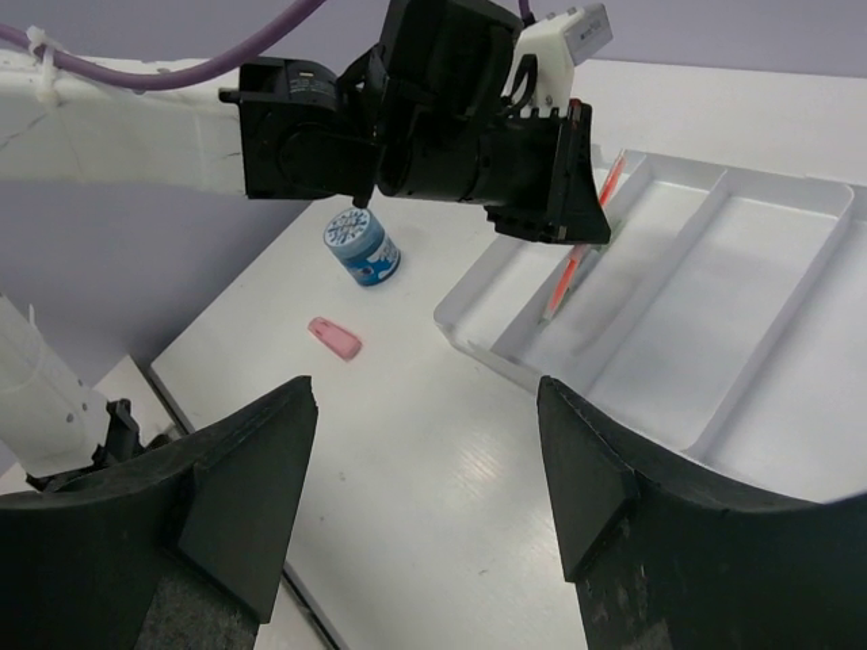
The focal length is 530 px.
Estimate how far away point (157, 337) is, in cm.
77.0
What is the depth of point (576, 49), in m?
0.33
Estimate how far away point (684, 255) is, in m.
0.47
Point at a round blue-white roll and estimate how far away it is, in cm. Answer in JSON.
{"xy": [356, 237], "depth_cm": 58.0}
